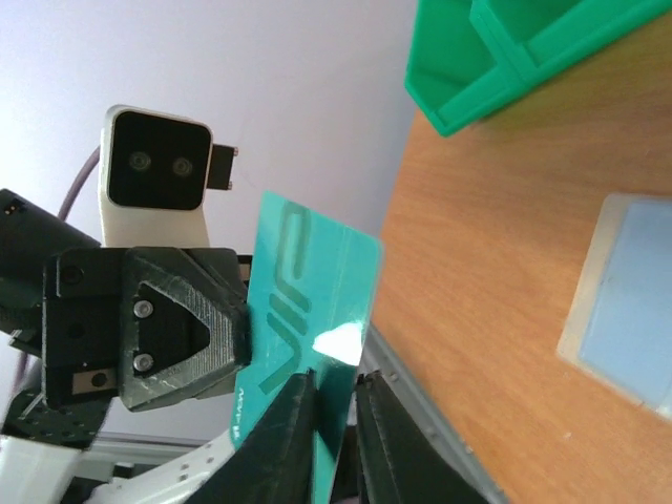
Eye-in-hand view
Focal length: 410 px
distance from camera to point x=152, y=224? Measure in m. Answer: 0.191 metres
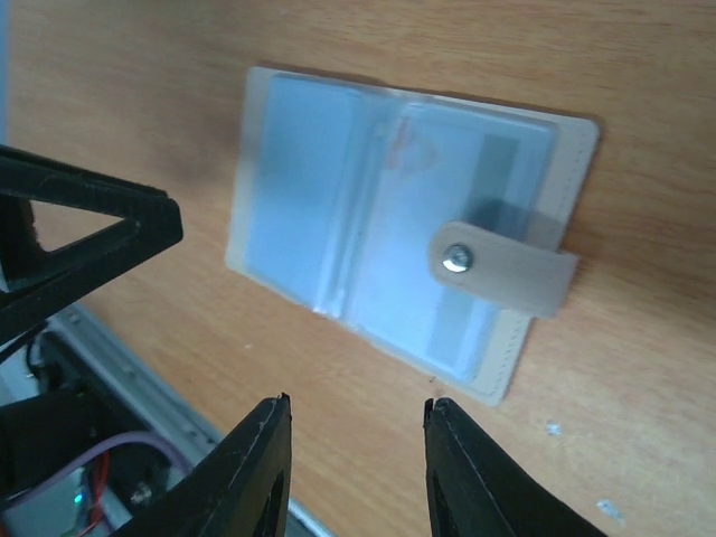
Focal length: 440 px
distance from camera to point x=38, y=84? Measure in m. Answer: 0.373 metres
